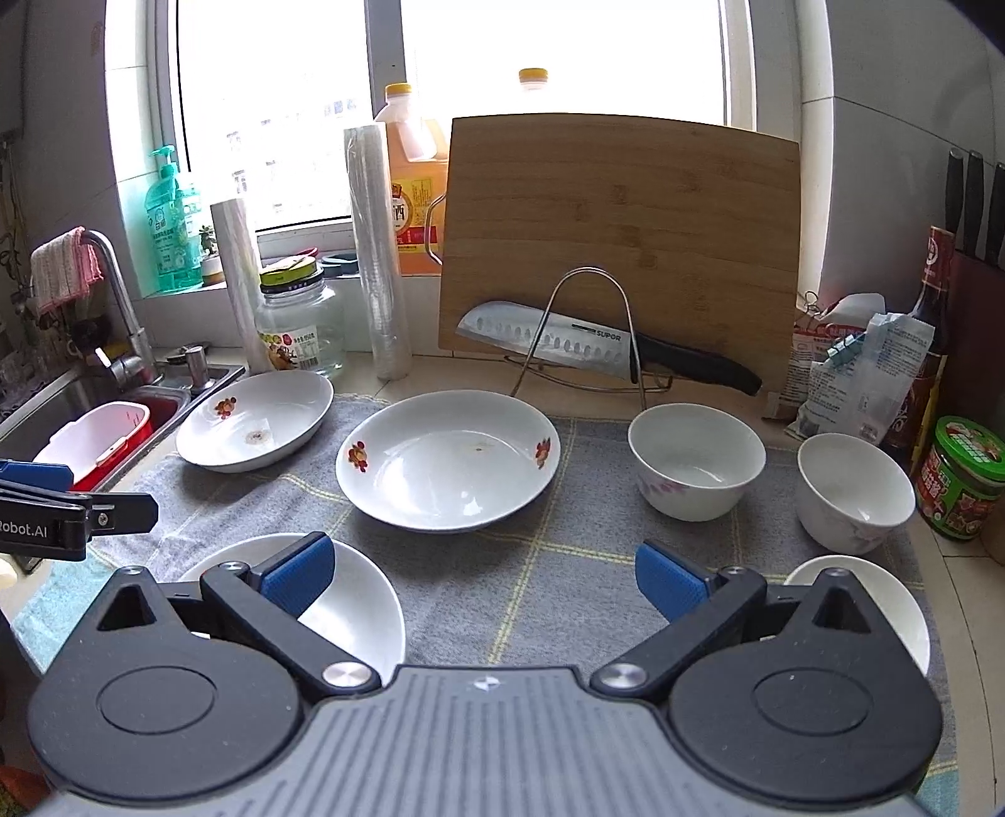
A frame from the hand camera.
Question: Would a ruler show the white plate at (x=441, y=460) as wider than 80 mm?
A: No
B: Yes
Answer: B

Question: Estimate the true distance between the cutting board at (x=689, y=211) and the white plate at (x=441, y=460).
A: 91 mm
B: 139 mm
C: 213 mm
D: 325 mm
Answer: D

